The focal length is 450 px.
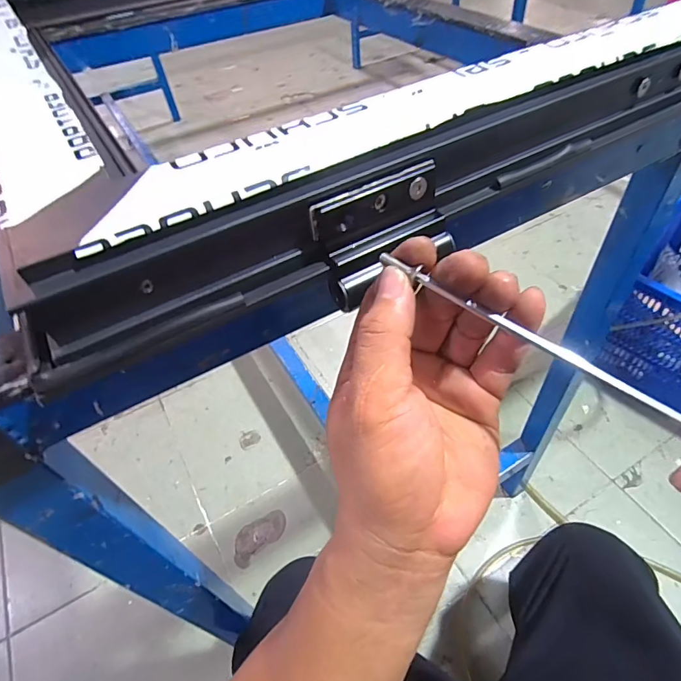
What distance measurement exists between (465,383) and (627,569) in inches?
20.91

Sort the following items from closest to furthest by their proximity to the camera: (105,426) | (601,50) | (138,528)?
(601,50)
(138,528)
(105,426)

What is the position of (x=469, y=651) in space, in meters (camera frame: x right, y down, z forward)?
(0.232, 0.559, 0.762)

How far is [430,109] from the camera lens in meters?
0.251

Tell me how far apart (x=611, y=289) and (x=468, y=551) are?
0.620m

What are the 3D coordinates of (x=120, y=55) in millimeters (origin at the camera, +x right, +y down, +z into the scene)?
(-319, -413, 692)

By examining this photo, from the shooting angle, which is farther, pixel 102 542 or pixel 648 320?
pixel 648 320

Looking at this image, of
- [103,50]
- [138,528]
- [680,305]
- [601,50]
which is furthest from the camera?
[680,305]

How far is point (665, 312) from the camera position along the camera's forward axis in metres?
0.956

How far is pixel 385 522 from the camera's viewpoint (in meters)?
0.189

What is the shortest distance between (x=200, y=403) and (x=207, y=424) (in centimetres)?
6.8

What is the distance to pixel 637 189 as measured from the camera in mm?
443

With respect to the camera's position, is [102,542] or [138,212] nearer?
[138,212]

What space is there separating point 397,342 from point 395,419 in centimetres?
3.3

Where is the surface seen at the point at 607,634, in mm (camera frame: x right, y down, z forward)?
(307, 338, 481)

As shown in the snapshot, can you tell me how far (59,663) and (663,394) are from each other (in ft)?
4.597

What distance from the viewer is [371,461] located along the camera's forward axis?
184 mm

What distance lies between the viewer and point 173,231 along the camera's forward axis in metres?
0.201

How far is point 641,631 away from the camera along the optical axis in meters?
0.471

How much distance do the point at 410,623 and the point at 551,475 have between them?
0.891 m

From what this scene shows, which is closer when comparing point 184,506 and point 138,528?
point 138,528

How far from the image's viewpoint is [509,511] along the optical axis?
928 mm

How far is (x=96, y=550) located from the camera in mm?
306
